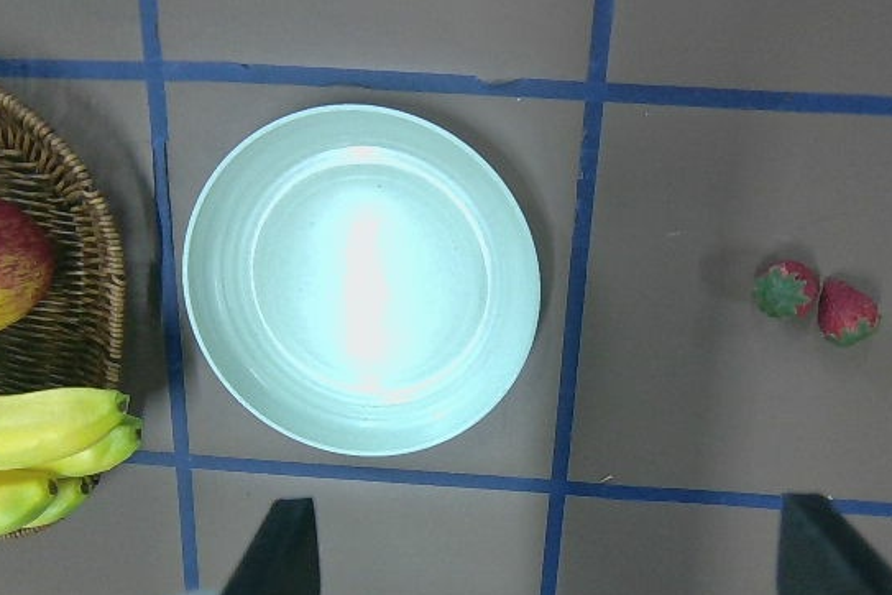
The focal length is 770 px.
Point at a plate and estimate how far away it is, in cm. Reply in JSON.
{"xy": [363, 273], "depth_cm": 43.4}
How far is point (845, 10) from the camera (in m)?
0.388
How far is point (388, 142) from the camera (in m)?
0.405
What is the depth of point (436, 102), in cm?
41.2
